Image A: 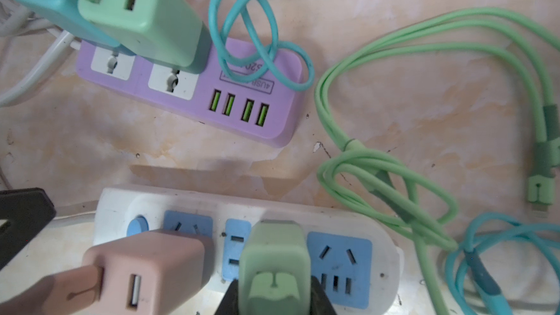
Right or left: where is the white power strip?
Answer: Right
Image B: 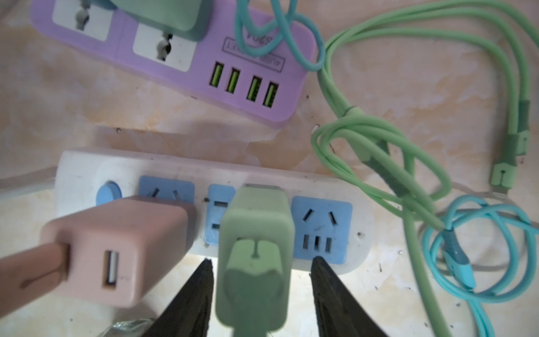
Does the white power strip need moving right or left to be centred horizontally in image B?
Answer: Right
